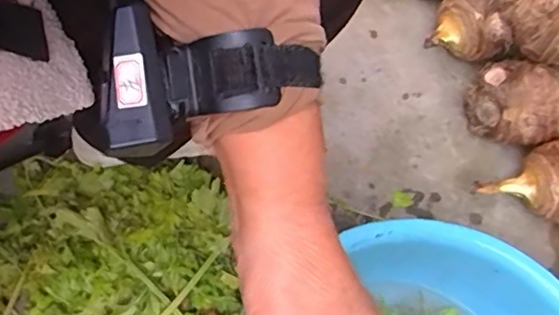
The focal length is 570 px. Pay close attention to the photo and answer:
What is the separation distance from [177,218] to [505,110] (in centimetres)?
40.5

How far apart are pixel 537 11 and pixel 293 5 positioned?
45.9 centimetres

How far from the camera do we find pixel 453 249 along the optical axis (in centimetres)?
61.1

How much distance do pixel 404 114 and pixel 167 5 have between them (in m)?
0.536

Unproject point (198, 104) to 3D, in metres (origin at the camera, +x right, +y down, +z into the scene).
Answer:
(-0.039, -0.026, 0.274)

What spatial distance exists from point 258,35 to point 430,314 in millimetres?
513

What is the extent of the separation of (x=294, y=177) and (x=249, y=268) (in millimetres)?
47

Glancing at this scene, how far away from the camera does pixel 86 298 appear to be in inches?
24.13

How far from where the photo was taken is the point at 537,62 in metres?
0.694

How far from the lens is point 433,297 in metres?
0.677

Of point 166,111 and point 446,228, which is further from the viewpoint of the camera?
point 446,228

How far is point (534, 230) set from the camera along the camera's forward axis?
0.737 m

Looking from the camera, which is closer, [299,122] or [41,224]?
[299,122]

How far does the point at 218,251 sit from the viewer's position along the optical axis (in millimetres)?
640

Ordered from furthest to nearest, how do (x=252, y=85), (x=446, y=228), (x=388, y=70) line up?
(x=388, y=70), (x=446, y=228), (x=252, y=85)

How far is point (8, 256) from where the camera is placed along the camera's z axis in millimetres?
630

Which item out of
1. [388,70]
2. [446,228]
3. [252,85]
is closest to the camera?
[252,85]

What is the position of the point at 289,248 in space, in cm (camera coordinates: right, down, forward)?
(0.4, 4.1, 26.4)

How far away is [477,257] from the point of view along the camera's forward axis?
1.990ft

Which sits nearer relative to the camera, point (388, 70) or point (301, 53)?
point (301, 53)

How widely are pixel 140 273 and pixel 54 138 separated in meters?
0.205

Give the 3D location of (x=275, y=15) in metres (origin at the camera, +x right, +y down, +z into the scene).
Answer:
(-0.002, -0.065, 0.262)

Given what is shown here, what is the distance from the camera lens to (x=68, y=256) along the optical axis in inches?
24.42
